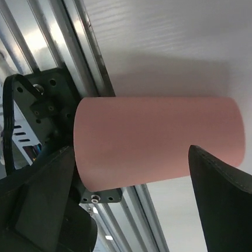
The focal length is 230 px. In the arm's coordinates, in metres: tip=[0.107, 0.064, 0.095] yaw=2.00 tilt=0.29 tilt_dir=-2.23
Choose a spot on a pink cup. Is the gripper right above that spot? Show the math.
Pink cup: at (155, 139)
Where the gripper would land: (133, 138)
Gap right in the picture ≈ 0.015 m
Gap up in the picture ≈ -0.003 m
Picture right, in the arm's axes = (cos(yaw), sin(yaw)) = (cos(2.00), sin(2.00)) = (-0.416, 0.909)
Picture up, in the arm's axes = (-sin(yaw), cos(yaw)) = (-0.909, -0.416)
Move = gap right × picture right + gap up × picture up = 0.015 × (-0.416, 0.909) + (-0.003) × (-0.909, -0.416) = (-0.004, 0.015) m
Target = tip + move = (0.107, 0.064) + (-0.004, 0.015) = (0.103, 0.079) m
Length of the move = √((-0.004)² + 0.015²) = 0.016 m
Lined up (within 0.02 m)? 0.016 < 0.02, so yes
